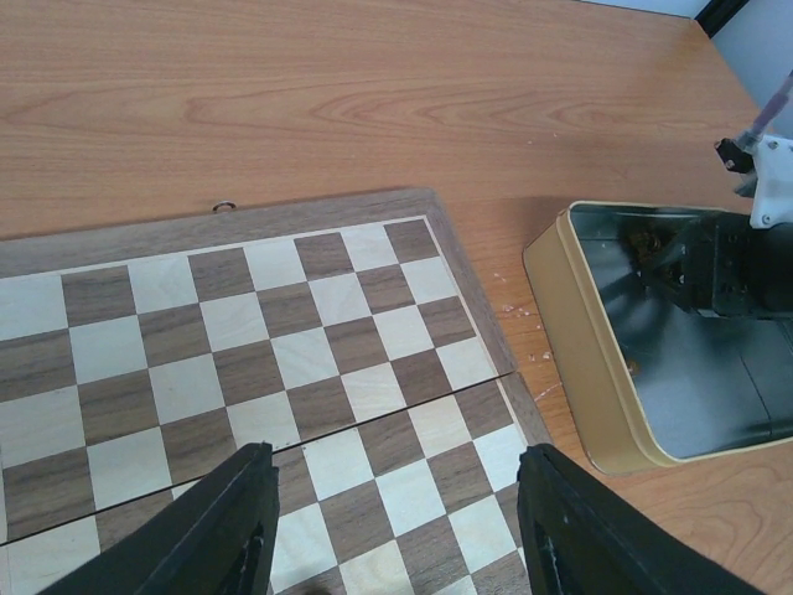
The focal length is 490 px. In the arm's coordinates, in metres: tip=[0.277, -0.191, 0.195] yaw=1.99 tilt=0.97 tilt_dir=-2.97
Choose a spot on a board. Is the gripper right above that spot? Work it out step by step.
Board: pixel (249, 322)
Going straight down, the gripper lands at: (289, 525)
Error right in the picture ~ -0.031 m
Error up in the picture ~ 0.100 m
Picture right, in the arm's axes = (cos(yaw), sin(yaw)) = (cos(1.99), sin(1.99)) = (-0.407, 0.913)
Picture up, in the arm's axes = (-sin(yaw), cos(yaw)) = (-0.913, -0.407)
Move = error right * picture right + error up * picture up = -0.031 * (-0.407, 0.913) + 0.100 * (-0.913, -0.407) = (-0.079, -0.069) m
Goal = tip + move = (0.277, -0.191) + (-0.079, -0.069) = (0.198, -0.260) m
Length of the move = sqrt((-0.079)**2 + (-0.069)**2) = 0.105 m
Lined up (within 0.02 m)? 0.105 >= 0.02, so no
